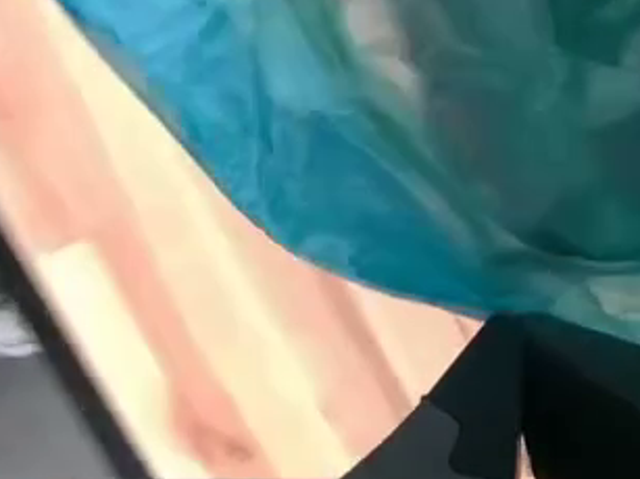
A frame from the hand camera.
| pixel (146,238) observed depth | 36.5 centimetres |
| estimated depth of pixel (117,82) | 35.5 centimetres |
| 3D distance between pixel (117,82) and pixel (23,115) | 5.2 centimetres |
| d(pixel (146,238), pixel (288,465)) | 13.9 centimetres |
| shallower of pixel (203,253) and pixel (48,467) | pixel (203,253) |
